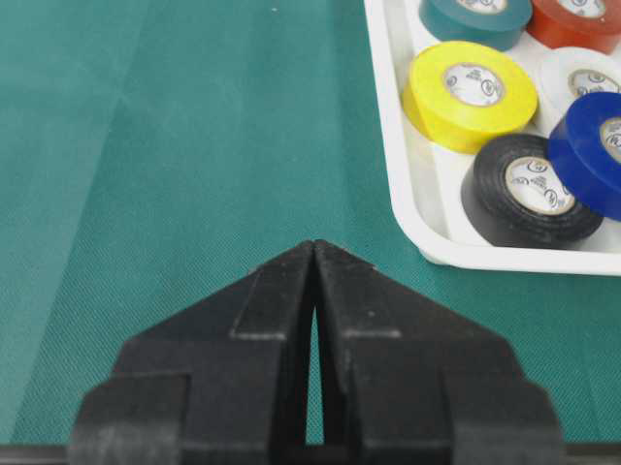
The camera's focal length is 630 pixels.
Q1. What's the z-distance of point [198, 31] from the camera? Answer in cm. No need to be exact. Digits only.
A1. 38

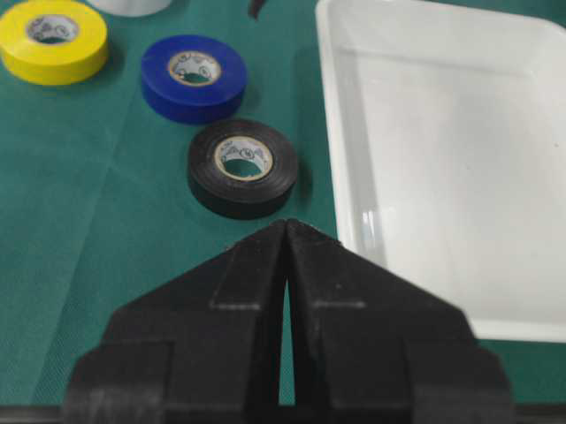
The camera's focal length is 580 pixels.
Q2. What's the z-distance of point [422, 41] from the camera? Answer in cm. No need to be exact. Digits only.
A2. 47

